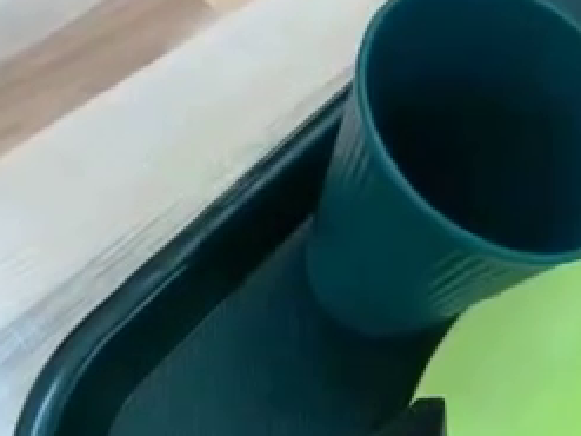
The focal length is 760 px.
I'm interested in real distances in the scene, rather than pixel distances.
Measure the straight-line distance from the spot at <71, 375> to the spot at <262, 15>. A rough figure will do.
6 inches
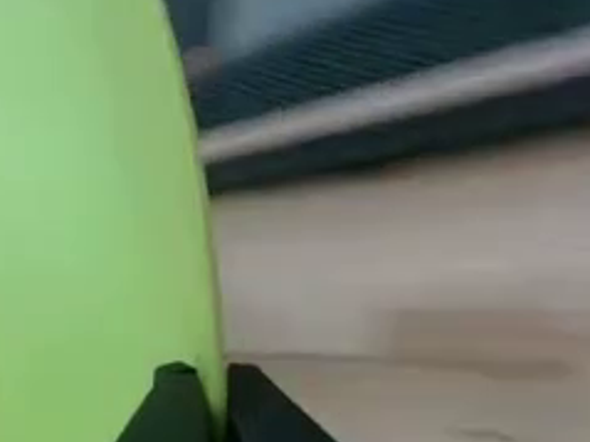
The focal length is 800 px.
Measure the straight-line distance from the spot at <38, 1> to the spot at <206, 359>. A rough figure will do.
3 inches
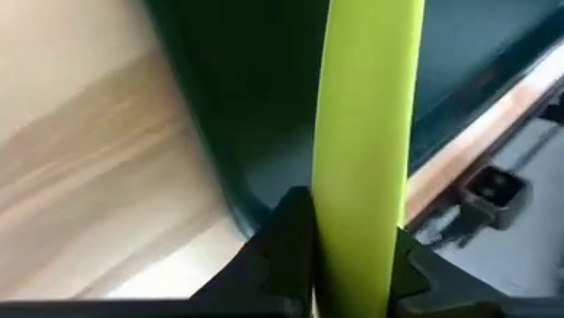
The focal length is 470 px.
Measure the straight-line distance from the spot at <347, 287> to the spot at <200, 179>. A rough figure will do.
7 inches
